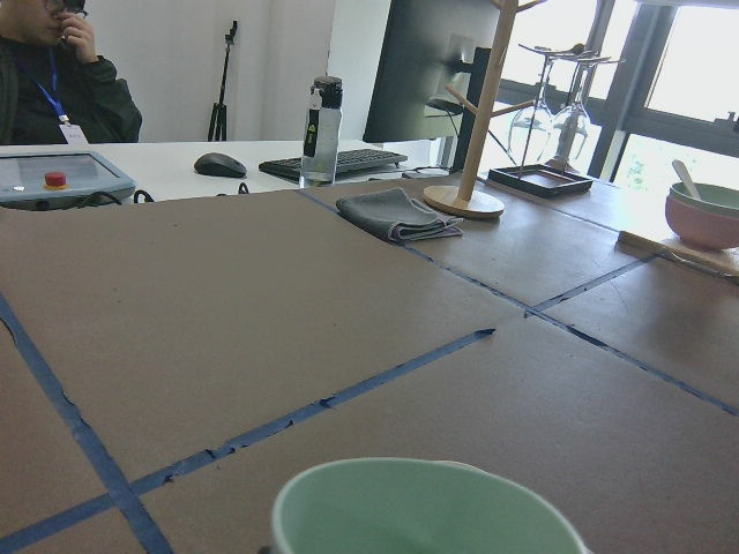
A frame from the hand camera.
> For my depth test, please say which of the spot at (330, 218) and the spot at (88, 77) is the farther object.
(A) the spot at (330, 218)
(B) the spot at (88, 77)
(B) the spot at (88, 77)
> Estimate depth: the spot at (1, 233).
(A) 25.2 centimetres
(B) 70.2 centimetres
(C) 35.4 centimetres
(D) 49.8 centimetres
(D) 49.8 centimetres
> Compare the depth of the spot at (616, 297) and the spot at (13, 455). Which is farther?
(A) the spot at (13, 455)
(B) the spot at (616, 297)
(B) the spot at (616, 297)
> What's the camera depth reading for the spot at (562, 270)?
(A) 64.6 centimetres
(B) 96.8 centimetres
(A) 64.6 centimetres
